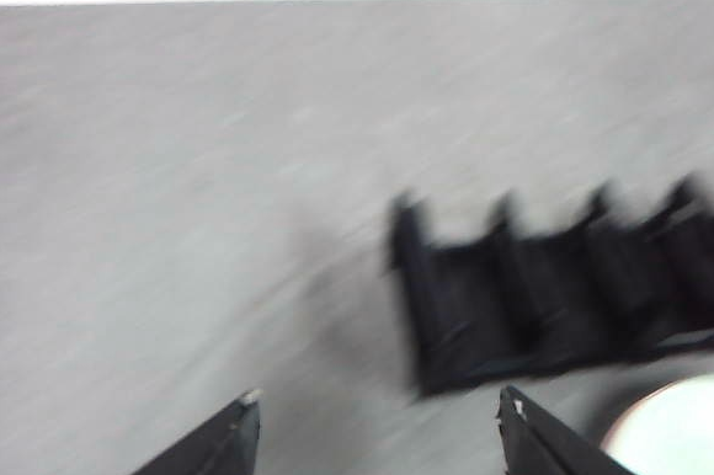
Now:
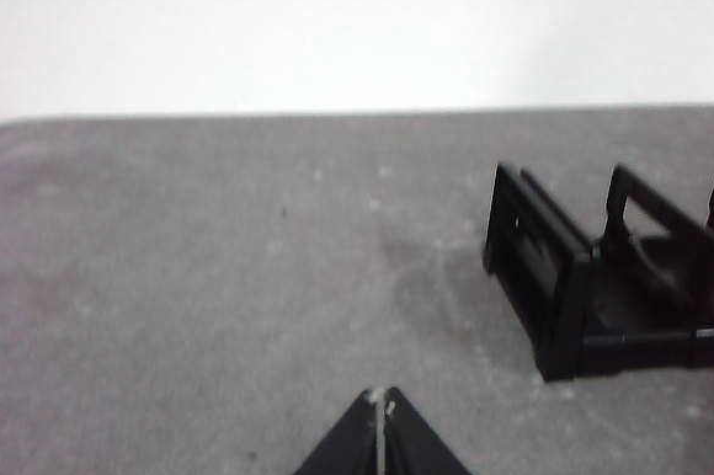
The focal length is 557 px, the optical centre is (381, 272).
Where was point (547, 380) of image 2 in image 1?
[420, 398]
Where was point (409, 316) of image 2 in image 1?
[315, 327]
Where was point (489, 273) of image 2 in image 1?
[391, 271]
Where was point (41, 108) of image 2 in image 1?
out of view
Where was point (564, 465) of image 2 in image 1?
out of view
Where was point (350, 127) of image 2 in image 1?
[266, 32]
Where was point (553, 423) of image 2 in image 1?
[418, 442]
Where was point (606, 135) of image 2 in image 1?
[533, 51]
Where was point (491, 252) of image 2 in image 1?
[392, 255]
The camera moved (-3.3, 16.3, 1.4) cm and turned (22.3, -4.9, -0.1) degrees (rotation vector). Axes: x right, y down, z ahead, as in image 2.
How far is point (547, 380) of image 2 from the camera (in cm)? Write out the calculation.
Same point in image 1: (420, 398)
Lens distortion: small
Corrected for the turn = (420, 398) rotated by (-22.3, 4.9, 0.1) degrees = (481, 666)
Disparity in y = 666 - 380 = 286 px
Pixels from centre = 666 - 272 = 394 px
Depth = (focal length * move down - pixels from centre * move ahead) / disparity = (557 * 16.3 - 394 * 1.4) / 286 = (9079.1 - 551.6) / 286 = 8527.5 / 286 = 29.8 cm
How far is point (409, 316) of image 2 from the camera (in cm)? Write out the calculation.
Same point in image 1: (315, 327)
Lens distortion: small
Corrected for the turn = (315, 327) rotated by (-22.3, 4.9, 0.1) degrees = (358, 566)
Disparity in y = 566 - 316 = 250 px
Pixels from centre = 566 - 272 = 294 px
Depth = (focal length * move down - pixels from centre * move ahead) / disparity = (557 * 16.3 - 294 * 1.4) / 250 = (9079.1 - 411.6) / 250 = 8667.5 / 250 = 34.7 cm
